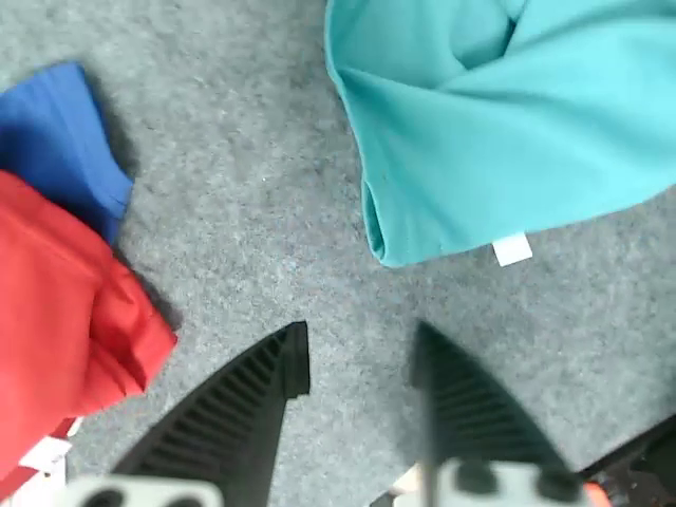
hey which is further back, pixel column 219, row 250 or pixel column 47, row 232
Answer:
Pixel column 219, row 250.
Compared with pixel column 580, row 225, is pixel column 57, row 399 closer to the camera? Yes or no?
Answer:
Yes.
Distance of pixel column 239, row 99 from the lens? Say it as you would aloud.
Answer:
Twenty-two centimetres.
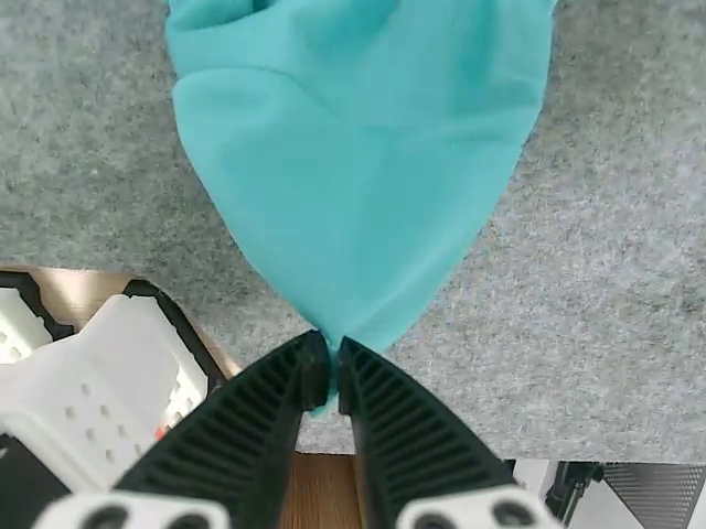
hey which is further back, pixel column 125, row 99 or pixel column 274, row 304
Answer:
Pixel column 274, row 304.
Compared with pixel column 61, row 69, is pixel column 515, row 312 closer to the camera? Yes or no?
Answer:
No.
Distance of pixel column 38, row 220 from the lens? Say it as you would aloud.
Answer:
Twenty centimetres.
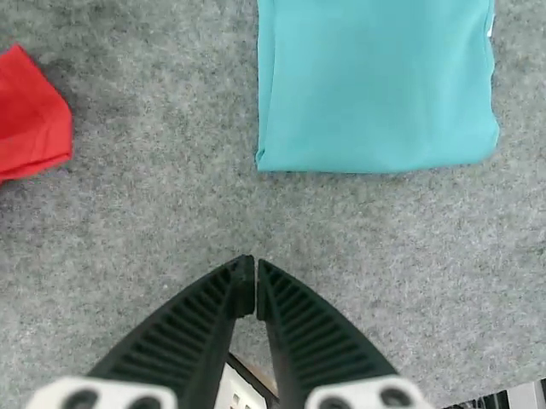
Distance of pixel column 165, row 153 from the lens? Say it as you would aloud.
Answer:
Twenty-four centimetres.
